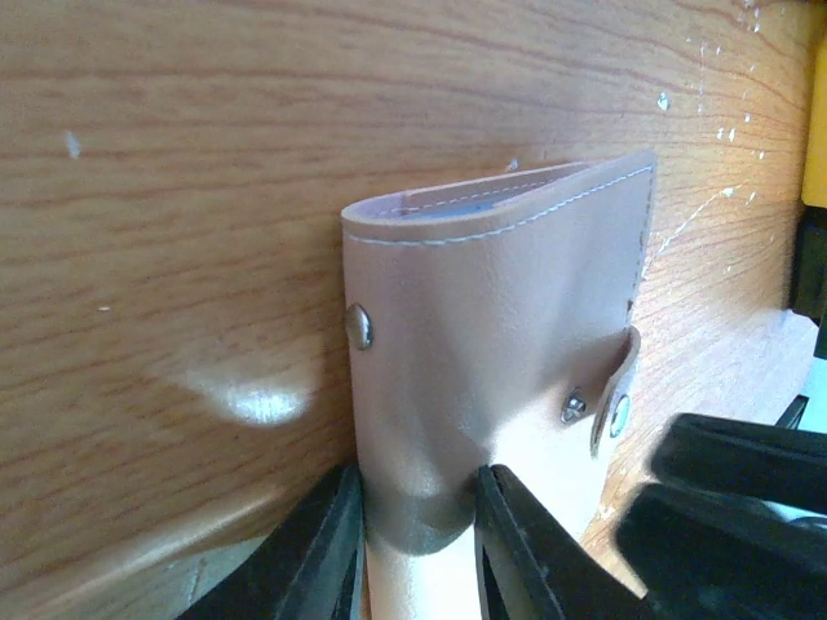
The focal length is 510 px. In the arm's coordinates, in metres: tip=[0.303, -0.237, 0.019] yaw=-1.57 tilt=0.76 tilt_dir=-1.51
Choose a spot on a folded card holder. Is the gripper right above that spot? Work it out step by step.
Folded card holder: at (498, 323)
Where the gripper would land: (416, 496)
Gap right in the picture: about 0.008 m
Gap up in the picture: about 0.036 m
Picture right, in the arm's axes = (cos(yaw), sin(yaw)) = (cos(-1.57), sin(-1.57)) = (0.001, -1.000)
Picture up, in the arm's axes = (-sin(yaw), cos(yaw)) = (1.000, 0.001)
Move = gap right * picture right + gap up * picture up = 0.008 * (0.001, -1.000) + 0.036 * (1.000, 0.001) = (0.036, -0.008) m
New position = tip + move = (0.303, -0.237) + (0.036, -0.008) = (0.339, -0.245) m
Length of the move = sqrt(0.036^2 + (-0.008)^2) = 0.037 m
Lined up (within 0.02 m)? 0.037 >= 0.02, so no
